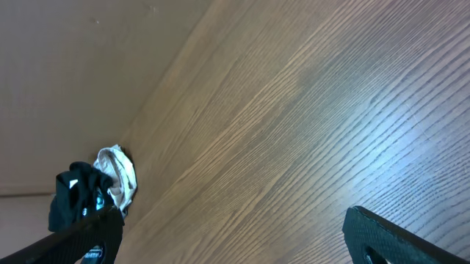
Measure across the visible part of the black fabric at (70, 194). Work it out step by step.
Real span ≈ 20.6 cm
Opposite edges: (51, 205), (107, 176)
Span in the image = √((107 − 51)² + (205 − 176)²) = 63 px
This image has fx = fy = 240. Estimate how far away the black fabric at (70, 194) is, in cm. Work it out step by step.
Distance = focal length × real span / span in the image = 240 × 20.6 / 63 = 78.5 cm
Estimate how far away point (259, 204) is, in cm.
42.4
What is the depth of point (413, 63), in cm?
30.7
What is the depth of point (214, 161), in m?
0.530
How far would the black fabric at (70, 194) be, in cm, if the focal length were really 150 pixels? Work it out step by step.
Distance = focal length × real span / span in the image = 150 × 20.6 / 63 = 49.0 cm
